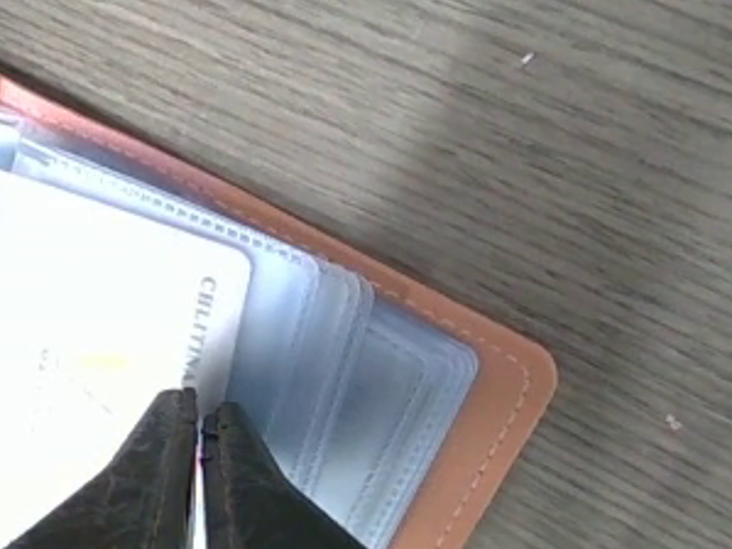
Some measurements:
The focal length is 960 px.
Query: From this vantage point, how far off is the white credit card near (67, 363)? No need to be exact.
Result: Its depth is about 16 cm.
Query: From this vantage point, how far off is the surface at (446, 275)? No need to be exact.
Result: Its depth is about 14 cm.
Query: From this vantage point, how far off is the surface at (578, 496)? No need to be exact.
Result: Its depth is about 15 cm.
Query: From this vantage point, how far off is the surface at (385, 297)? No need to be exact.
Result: Its depth is about 14 cm.
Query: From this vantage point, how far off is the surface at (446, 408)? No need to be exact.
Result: Its depth is about 14 cm.
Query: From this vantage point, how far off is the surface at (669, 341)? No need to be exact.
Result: Its depth is about 14 cm.
